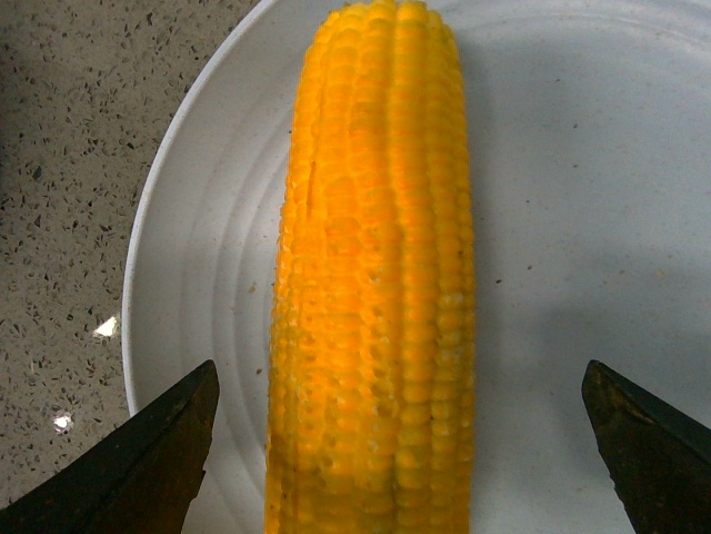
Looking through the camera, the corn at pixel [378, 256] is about 0.085 m away.
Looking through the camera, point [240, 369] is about 0.135 m away.
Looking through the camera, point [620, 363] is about 0.121 m away.
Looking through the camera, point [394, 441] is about 0.084 m away.
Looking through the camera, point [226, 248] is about 0.131 m away.
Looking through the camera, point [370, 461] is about 0.083 m away.
